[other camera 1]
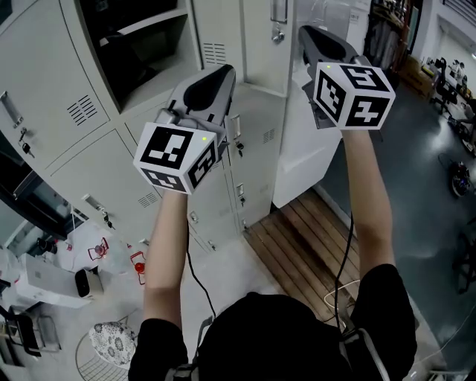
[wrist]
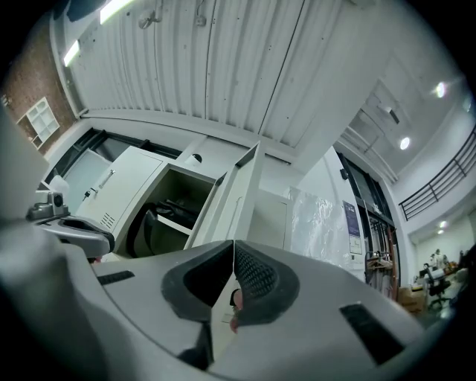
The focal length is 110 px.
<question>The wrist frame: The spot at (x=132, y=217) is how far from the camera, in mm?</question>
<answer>approx. 322 millimeters</answer>
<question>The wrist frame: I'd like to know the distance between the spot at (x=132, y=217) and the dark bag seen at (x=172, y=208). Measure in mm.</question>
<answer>approx. 161 millimeters</answer>
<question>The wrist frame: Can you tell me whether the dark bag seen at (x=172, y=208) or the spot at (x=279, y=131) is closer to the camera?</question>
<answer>the dark bag seen at (x=172, y=208)</answer>
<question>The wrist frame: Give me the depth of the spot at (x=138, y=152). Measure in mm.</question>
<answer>approx. 466 millimeters</answer>
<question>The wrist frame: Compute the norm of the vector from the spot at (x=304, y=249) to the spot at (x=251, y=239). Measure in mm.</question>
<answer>approx. 231 millimeters</answer>
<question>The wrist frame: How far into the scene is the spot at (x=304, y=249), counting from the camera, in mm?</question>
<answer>approx. 370 millimeters</answer>
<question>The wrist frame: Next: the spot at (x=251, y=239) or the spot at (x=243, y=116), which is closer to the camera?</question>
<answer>the spot at (x=251, y=239)</answer>
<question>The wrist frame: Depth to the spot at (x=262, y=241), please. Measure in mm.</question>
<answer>approx. 352 millimeters</answer>
